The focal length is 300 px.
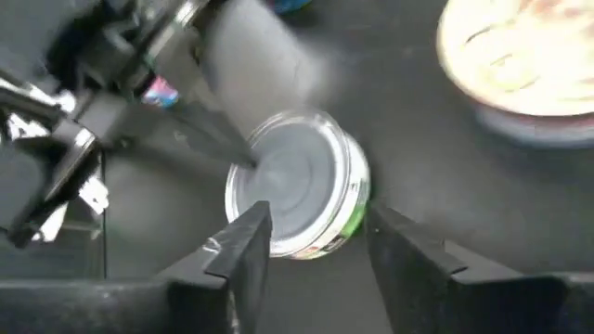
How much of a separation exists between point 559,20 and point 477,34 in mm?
25

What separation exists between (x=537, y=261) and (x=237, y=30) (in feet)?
1.069

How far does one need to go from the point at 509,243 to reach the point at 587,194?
35 millimetres

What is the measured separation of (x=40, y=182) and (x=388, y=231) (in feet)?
0.532

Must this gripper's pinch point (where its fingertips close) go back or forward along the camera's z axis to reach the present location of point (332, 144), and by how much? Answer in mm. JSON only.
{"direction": "forward", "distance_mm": 51}

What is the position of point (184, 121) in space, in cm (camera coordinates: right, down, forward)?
(-6.2, -2.6, 16.9)

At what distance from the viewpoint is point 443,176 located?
0.513ft

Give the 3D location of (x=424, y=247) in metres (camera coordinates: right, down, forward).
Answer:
(0.031, 0.019, 0.071)

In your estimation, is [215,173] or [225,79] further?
[225,79]

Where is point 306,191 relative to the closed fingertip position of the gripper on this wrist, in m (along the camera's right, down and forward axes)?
(-0.004, -0.005, 0.052)

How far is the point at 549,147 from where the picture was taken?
13.3 centimetres

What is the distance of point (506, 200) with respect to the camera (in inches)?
5.38

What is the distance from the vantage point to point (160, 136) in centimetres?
16.7

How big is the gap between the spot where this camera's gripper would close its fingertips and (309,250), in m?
0.056

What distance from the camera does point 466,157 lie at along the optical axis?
0.153 m

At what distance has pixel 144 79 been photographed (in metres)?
0.161

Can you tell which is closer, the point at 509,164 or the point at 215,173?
the point at 509,164

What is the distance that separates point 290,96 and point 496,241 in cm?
17.2

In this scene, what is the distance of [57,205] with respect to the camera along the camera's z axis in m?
0.160

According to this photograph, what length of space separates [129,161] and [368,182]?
330 millimetres

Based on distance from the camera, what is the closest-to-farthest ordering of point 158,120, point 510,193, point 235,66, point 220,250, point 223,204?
point 220,250
point 510,193
point 158,120
point 223,204
point 235,66

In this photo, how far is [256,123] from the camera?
260mm

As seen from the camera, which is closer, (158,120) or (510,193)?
(510,193)

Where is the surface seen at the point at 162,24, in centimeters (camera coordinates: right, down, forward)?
(-7.1, -7.7, 16.1)

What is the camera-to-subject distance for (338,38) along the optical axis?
0.237 metres

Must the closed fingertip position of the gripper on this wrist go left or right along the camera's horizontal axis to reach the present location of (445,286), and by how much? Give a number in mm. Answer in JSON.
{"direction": "right", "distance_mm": 20}

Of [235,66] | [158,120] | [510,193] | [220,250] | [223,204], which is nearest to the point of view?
[220,250]
